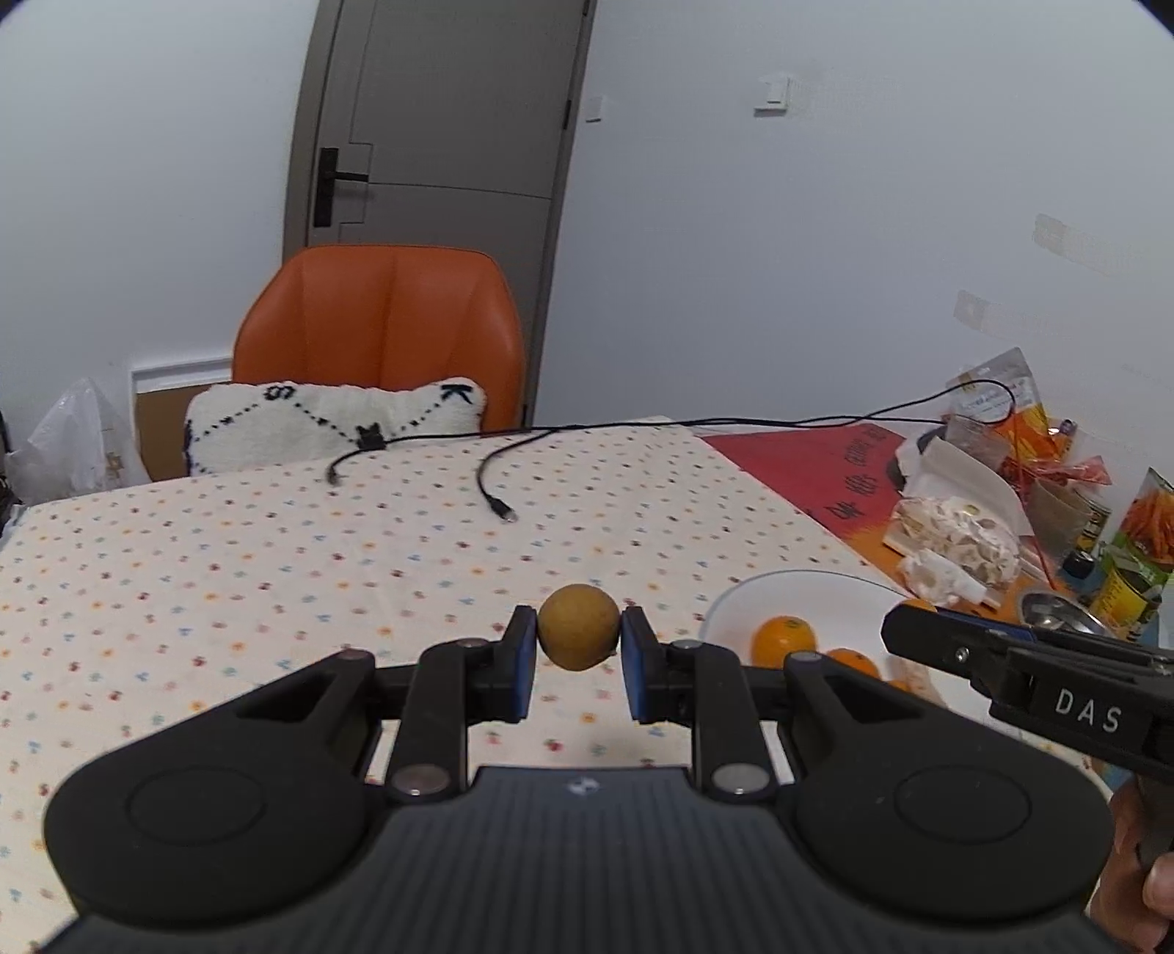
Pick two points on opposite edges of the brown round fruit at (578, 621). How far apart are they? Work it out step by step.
True size ≈ 2.4 cm
Edges: (578, 584), (578, 671)
Size in pixels = 671 − 584 = 87 px
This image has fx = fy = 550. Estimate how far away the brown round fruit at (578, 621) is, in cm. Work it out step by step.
Distance = focal length × true size / size in pixels = 550 × 2.4 / 87 = 15.2 cm
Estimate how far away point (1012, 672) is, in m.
0.108
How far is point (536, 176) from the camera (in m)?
1.590
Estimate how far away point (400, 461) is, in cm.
47.9
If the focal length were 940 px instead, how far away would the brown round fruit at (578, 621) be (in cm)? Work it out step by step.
Distance = focal length × true size / size in pixels = 940 × 2.4 / 87 = 25.9 cm
